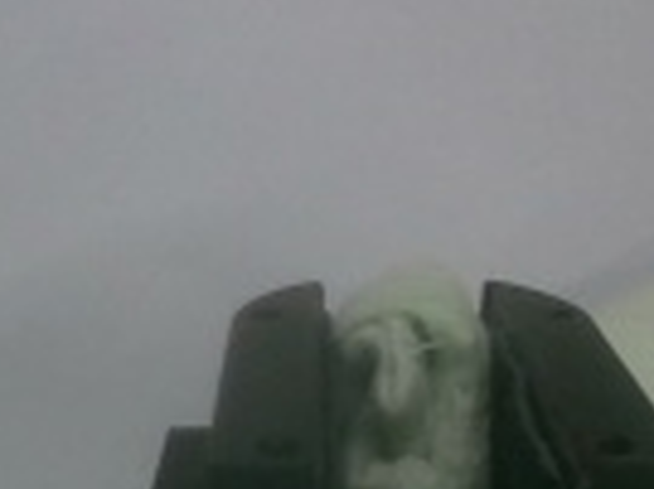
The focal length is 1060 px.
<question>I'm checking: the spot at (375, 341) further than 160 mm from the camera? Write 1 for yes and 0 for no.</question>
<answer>0</answer>
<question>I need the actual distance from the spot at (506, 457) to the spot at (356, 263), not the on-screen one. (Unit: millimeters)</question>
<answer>93 mm.</answer>
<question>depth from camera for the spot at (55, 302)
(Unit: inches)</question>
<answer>6.2 in.</answer>
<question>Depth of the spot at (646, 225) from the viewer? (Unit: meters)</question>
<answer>0.206 m.</answer>
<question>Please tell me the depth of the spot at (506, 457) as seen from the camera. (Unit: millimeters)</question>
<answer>88 mm.</answer>
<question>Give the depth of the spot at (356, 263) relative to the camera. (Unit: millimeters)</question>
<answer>179 mm.</answer>
